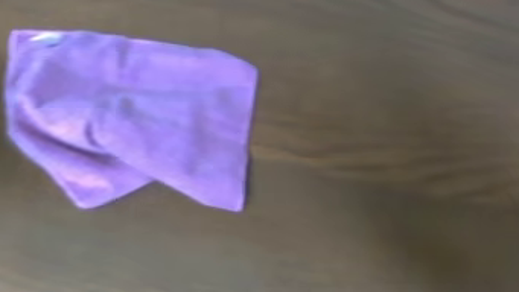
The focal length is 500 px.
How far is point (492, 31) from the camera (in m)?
0.61
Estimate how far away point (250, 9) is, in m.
0.60
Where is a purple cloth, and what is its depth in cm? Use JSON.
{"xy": [130, 108], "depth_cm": 49.4}
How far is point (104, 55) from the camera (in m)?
0.55
